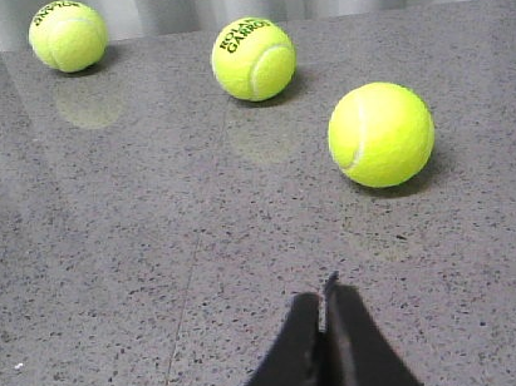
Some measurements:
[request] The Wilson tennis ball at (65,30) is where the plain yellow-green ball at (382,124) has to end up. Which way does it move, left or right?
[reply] left
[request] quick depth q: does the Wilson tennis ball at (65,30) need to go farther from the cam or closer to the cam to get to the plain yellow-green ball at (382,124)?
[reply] closer
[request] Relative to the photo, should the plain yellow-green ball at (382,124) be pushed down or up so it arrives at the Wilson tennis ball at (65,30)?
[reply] up
